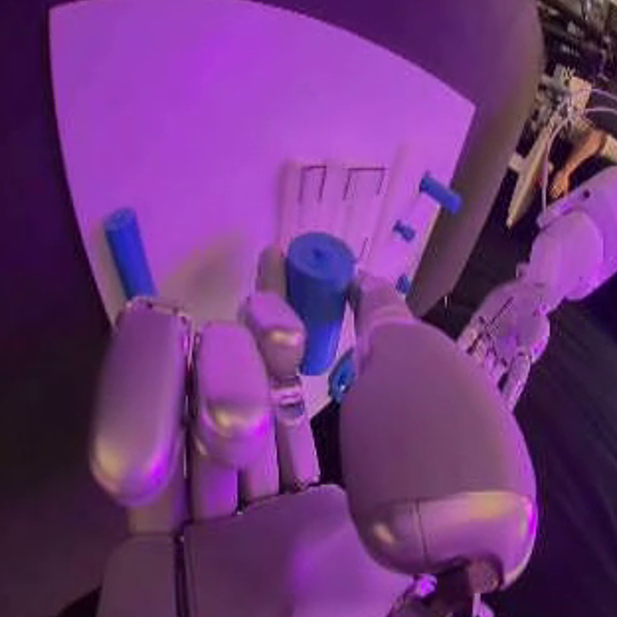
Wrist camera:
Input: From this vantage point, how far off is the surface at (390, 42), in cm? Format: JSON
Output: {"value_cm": 14.7}
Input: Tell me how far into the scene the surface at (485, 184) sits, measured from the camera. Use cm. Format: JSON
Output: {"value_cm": 44.4}
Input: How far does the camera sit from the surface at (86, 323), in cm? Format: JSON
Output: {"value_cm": 10.9}
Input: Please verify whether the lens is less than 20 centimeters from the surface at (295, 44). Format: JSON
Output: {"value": true}
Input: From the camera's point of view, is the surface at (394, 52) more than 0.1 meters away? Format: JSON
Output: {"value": true}
